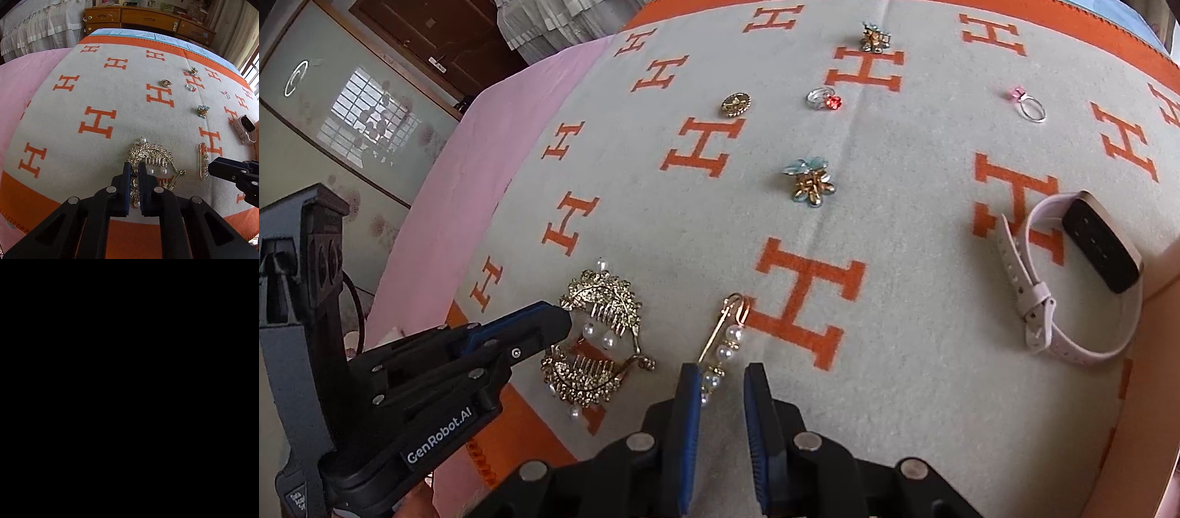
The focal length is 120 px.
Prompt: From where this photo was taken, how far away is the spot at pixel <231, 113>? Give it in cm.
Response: ~19.9 cm

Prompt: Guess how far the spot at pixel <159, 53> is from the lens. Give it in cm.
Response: ~27.6 cm

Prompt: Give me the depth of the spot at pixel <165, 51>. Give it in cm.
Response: ~28.8 cm

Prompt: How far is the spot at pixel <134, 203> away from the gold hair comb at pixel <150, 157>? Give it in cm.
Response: ~5.8 cm

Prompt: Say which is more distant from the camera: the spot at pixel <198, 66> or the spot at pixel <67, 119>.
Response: the spot at pixel <198, 66>

